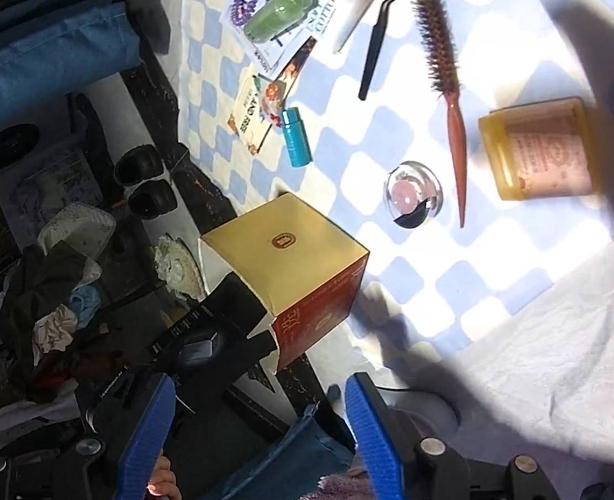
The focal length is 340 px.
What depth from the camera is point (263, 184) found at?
50.6 cm

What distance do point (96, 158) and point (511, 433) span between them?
1.83m

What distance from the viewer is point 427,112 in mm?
259

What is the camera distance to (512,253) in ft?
0.83

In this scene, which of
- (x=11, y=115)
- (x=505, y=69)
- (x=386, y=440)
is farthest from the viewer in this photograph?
(x=11, y=115)

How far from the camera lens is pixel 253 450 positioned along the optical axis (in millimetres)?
1133

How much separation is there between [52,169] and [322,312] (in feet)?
6.29

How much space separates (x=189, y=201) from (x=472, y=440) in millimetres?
760

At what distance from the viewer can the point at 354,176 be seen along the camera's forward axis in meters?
0.36

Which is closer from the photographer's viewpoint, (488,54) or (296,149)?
(488,54)

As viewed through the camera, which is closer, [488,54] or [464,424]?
[488,54]

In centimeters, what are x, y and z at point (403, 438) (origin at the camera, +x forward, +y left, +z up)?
(8.0, -2.8, -4.9)

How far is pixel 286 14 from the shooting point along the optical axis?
25.9 centimetres

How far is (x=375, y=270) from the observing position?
40.8 cm

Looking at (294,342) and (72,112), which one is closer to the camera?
(294,342)

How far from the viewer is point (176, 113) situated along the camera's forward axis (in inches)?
23.94

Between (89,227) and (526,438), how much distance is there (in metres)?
1.39

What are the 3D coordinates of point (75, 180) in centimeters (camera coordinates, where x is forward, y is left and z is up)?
(157.3, 127.8, 44.4)

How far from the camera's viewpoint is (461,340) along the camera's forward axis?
34.1 cm

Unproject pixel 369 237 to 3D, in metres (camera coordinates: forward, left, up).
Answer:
(0.390, -0.073, 0.015)

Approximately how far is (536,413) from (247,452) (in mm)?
1153

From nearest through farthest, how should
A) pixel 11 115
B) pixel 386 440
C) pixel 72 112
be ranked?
pixel 386 440
pixel 11 115
pixel 72 112

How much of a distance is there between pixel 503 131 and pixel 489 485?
203 millimetres
